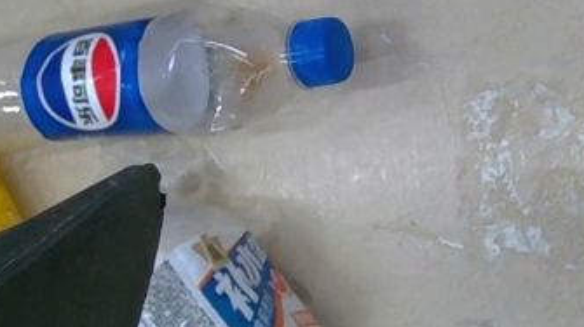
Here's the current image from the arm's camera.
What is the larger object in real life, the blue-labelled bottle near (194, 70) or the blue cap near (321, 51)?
blue-labelled bottle

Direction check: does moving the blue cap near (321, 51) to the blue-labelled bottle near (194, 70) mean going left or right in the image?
left

